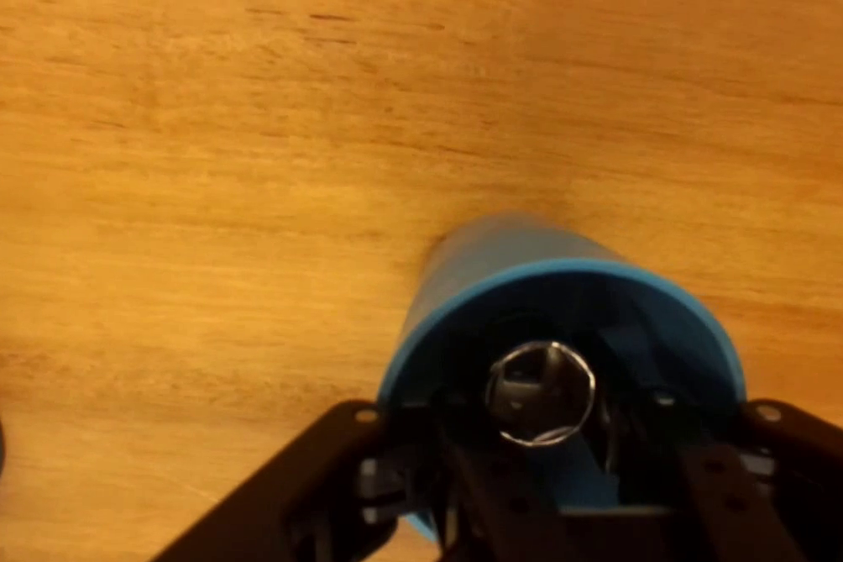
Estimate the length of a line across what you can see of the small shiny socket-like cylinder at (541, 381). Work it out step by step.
Actual span ≈ 2.6 cm
Edge pixels: (541, 341), (541, 446)
Apparent span = 446 - 341 = 105 px
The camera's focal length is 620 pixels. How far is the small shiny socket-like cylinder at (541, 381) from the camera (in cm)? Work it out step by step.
Depth = focal length · actual span / apparent span = 620 · 2.6 / 105 = 15.4 cm
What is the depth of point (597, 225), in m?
0.205
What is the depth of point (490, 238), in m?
0.158
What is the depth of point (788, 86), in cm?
19.5
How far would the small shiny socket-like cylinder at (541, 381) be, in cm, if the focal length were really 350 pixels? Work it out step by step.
Depth = focal length · actual span / apparent span = 350 · 2.6 / 105 = 8.7 cm
